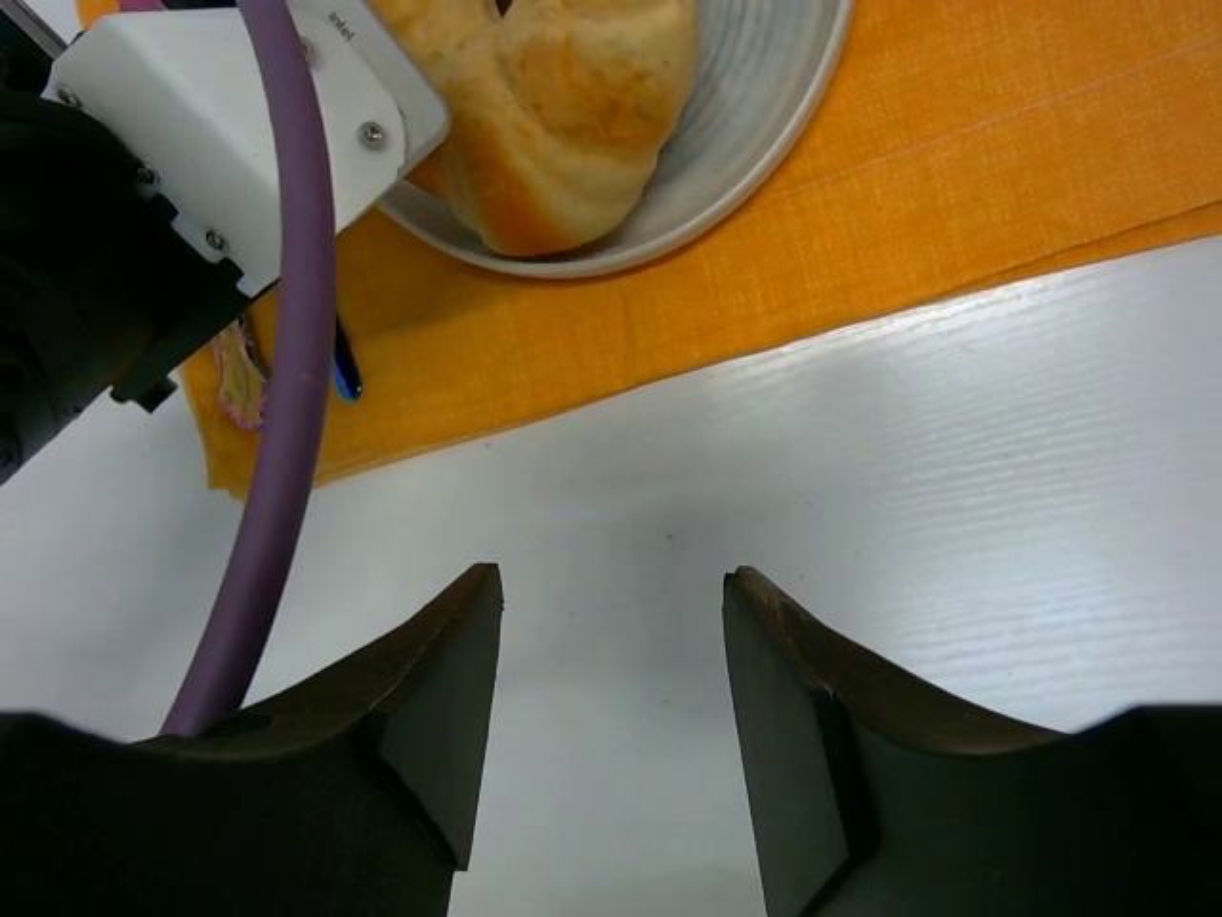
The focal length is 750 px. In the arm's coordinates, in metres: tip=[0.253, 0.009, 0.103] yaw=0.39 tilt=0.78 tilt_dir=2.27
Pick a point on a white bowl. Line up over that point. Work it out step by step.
White bowl: pixel (770, 52)
Going straight down, the gripper lands at: (712, 488)
Error right in the picture ≈ 0.019 m
Error up in the picture ≈ 0.137 m
Picture right, in the arm's axes = (cos(yaw), sin(yaw)) = (cos(0.39), sin(0.39)) = (0.925, 0.380)
Picture up, in the arm's axes = (-sin(yaw), cos(yaw)) = (-0.380, 0.925)
Move = error right × picture right + error up × picture up = 0.019 × (0.925, 0.380) + 0.137 × (-0.380, 0.925) = (-0.034, 0.134) m
New position = tip + move = (0.253, 0.009) + (-0.034, 0.134) = (0.219, 0.143) m
Distance to move = √((-0.034)² + 0.134²) = 0.138 m
Lined up already (within 0.02 m)? 0.138 ≥ 0.02, so no
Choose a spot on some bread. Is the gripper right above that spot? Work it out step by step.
Bread: pixel (566, 94)
Going straight down, the gripper lands at: (712, 488)
Error right in the picture ≈ -0.026 m
Error up in the picture ≈ 0.109 m
Picture right, in the arm's axes = (cos(yaw), sin(yaw)) = (cos(0.39), sin(0.39)) = (0.925, 0.380)
Picture up, in the arm's axes = (-sin(yaw), cos(yaw)) = (-0.380, 0.925)
Move = error right × picture right + error up × picture up = -0.026 × (0.925, 0.380) + 0.109 × (-0.380, 0.925) = (-0.065, 0.091) m
New position = tip + move = (0.253, 0.009) + (-0.065, 0.091) = (0.188, 0.100) m
Distance to move = √((-0.065)² + 0.091²) = 0.112 m
Lined up (within 0.02 m)? 0.112 ≥ 0.02, so no
